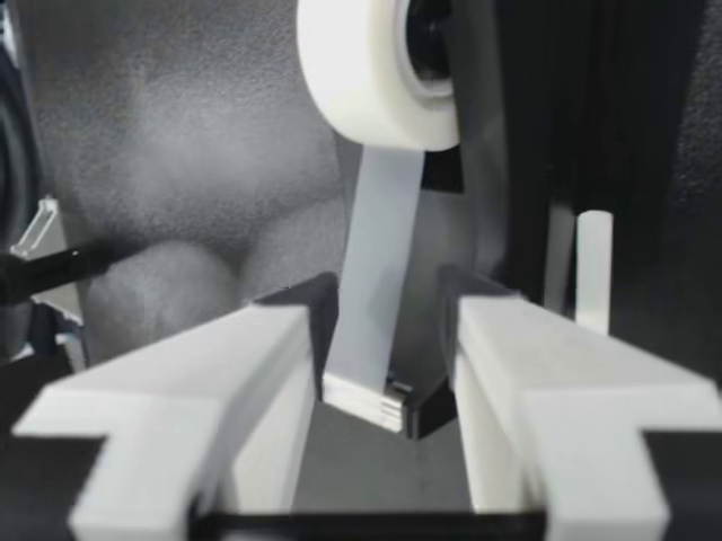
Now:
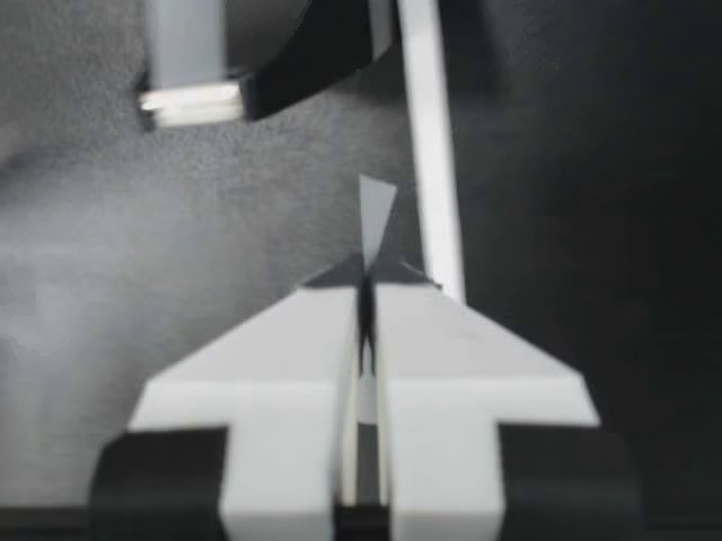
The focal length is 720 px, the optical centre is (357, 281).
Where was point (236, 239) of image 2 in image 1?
hidden
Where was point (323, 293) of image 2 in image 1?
on the gripper
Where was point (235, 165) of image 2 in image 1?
hidden
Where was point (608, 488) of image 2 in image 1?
on the gripper
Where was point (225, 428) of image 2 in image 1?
on the gripper
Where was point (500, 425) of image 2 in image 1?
on the gripper
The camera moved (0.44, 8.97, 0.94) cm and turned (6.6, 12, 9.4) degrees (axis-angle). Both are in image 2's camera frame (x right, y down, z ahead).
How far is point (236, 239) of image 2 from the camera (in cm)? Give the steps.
Same point in image 1: hidden, so can't triangulate
Estimated depth ≈ 25.0 cm
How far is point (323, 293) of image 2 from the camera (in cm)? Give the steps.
Same point in image 1: it moves with the camera, so can't triangulate
Estimated depth ≈ 10.1 cm
